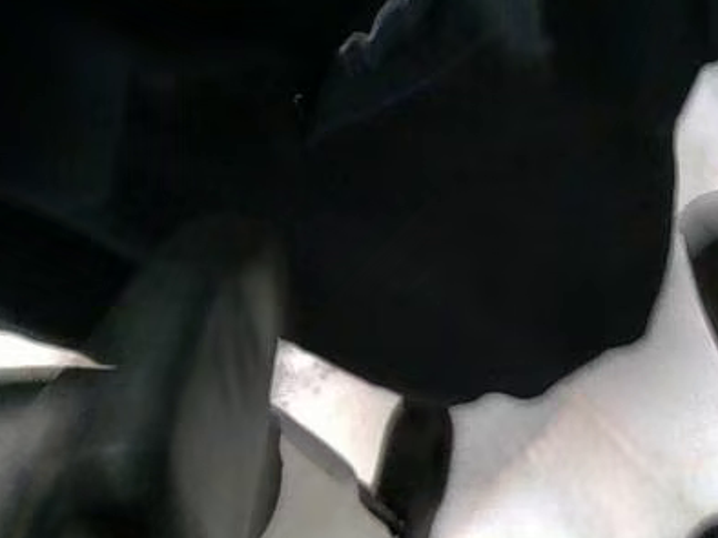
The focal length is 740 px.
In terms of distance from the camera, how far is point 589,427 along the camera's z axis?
0.64m

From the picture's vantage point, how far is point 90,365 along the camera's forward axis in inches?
2.71

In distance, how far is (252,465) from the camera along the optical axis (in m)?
0.08

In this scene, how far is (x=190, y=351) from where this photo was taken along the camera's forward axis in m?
0.07

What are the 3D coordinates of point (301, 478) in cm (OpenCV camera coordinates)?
(-3.1, 11.6, 41.2)

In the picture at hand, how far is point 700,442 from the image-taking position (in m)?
0.59

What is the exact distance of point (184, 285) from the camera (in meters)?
0.08

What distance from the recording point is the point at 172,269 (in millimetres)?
80

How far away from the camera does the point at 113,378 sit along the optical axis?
0.07 metres

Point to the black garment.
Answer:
(476, 203)

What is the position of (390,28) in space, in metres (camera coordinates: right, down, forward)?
(0.009, -0.064, 0.194)
